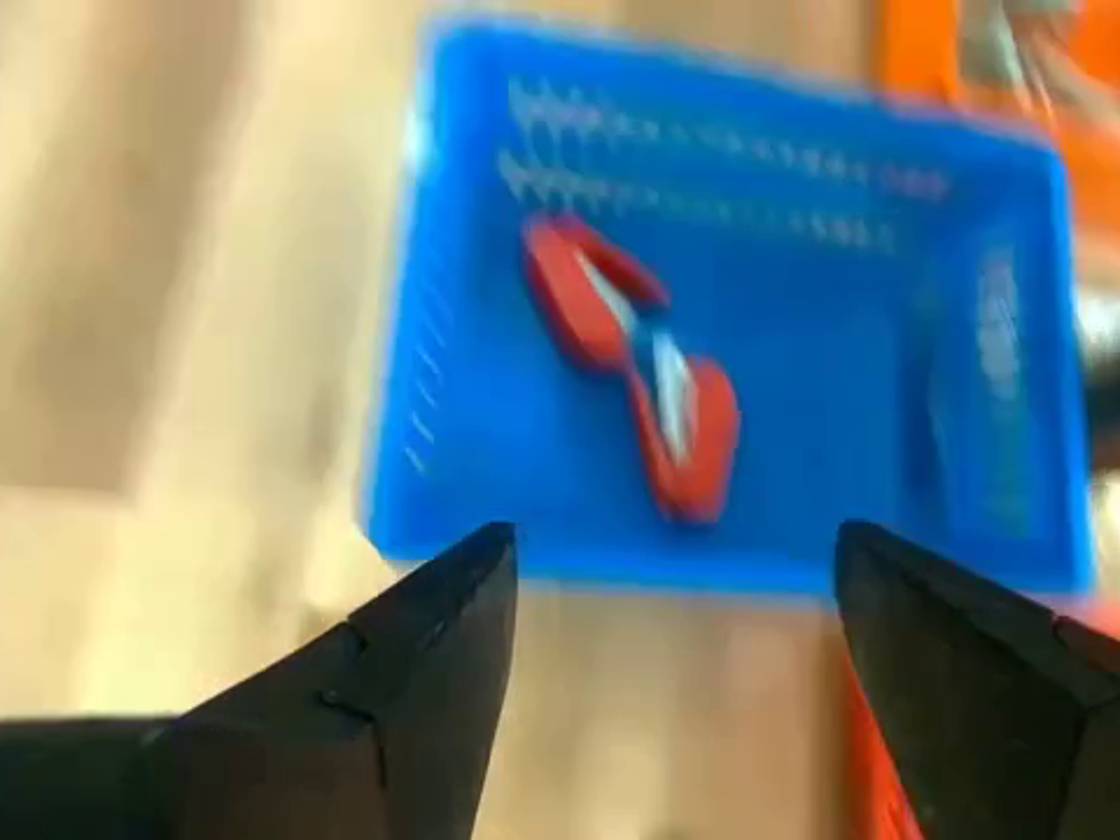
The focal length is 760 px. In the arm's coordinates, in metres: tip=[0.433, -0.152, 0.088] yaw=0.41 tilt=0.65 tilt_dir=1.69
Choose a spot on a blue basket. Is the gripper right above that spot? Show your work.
Blue basket: at (976, 304)
Spot straight below the gripper: (631, 566)
Error right in the picture ~ 0.096 m
Error up in the picture ~ 0.071 m
Picture right, in the arm's axes = (cos(yaw), sin(yaw)) = (cos(0.41), sin(0.41)) = (0.917, 0.399)
Picture up, in the arm's axes = (-sin(yaw), cos(yaw)) = (-0.399, 0.917)
Move = error right * picture right + error up * picture up = 0.096 * (0.917, 0.399) + 0.071 * (-0.399, 0.917) = (0.060, 0.103) m
Target = tip + move = (0.433, -0.152) + (0.060, 0.103) = (0.493, -0.049) m
Length of the move = sqrt(0.060**2 + 0.103**2) = 0.119 m
Lined up (within 0.02 m)? 0.119 >= 0.02, so no
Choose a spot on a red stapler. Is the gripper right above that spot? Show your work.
Red stapler: at (638, 372)
Spot straight below the gripper: (631, 566)
Error right in the picture ~ 0.011 m
Error up in the picture ~ 0.054 m
Picture right, in the arm's axes = (cos(yaw), sin(yaw)) = (cos(0.41), sin(0.41)) = (0.917, 0.399)
Picture up, in the arm's axes = (-sin(yaw), cos(yaw)) = (-0.399, 0.917)
Move = error right * picture right + error up * picture up = 0.011 * (0.917, 0.399) + 0.054 * (-0.399, 0.917) = (-0.011, 0.054) m
Target = tip + move = (0.433, -0.152) + (-0.011, 0.054) = (0.422, -0.098) m
Length of the move = sqrt((-0.011)**2 + 0.054**2) = 0.055 m
Lined up (within 0.02 m)? 0.055 >= 0.02, so no
